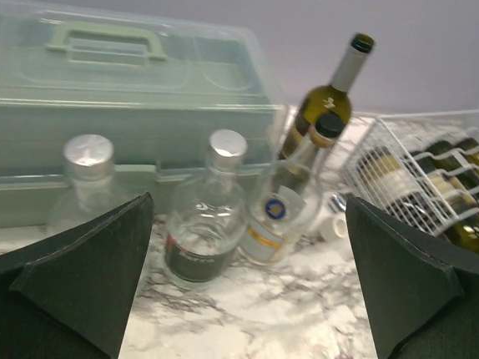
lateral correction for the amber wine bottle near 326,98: Right
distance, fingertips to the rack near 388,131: 44 cm
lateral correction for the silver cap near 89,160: Left
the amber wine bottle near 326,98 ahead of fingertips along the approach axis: 27 cm
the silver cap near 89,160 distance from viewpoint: 24 cm
